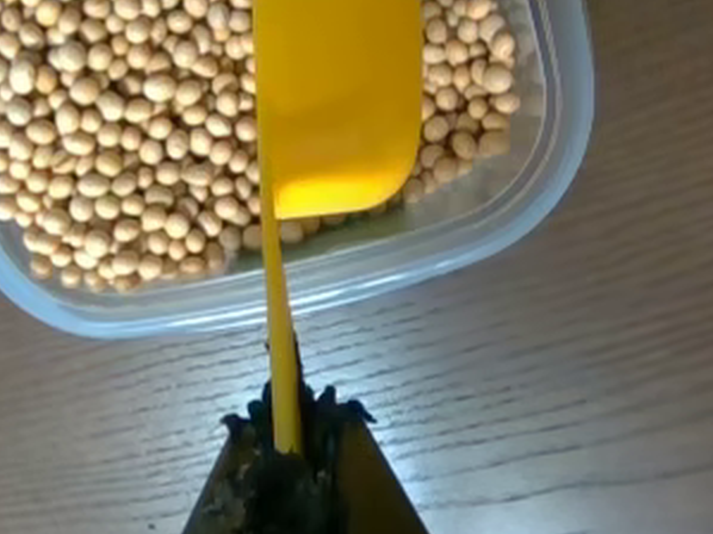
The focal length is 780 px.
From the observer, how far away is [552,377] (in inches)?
10.60

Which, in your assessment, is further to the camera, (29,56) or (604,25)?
(604,25)

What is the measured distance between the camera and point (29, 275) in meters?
0.194

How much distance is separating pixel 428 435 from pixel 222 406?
0.239 feet

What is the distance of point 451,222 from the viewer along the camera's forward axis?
0.190 m

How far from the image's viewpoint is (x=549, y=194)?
0.589 feet

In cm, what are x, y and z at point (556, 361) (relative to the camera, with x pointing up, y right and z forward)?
(-3.0, 6.5, 26.7)

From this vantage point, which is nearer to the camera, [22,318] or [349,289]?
[349,289]

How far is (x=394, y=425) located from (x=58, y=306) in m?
0.130

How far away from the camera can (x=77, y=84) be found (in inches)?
7.25

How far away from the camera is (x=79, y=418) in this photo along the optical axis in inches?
11.30

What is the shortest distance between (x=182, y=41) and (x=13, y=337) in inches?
5.81

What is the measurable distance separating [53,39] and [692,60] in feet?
0.605

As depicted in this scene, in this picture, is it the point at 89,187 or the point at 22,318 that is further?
the point at 22,318

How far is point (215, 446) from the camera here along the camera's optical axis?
0.286 meters

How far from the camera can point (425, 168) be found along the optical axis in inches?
8.41

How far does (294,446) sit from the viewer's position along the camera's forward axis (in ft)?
0.283

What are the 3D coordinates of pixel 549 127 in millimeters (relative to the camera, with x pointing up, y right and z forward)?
(32, 43, 180)

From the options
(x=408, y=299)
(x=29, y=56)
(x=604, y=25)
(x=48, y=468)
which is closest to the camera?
(x=29, y=56)

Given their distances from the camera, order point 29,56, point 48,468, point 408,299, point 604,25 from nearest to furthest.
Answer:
1. point 29,56
2. point 604,25
3. point 408,299
4. point 48,468

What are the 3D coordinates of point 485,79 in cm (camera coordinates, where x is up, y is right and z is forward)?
(4.9, 3.3, 20.2)

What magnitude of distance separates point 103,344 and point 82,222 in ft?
0.315

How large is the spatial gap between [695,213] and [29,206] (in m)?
0.198
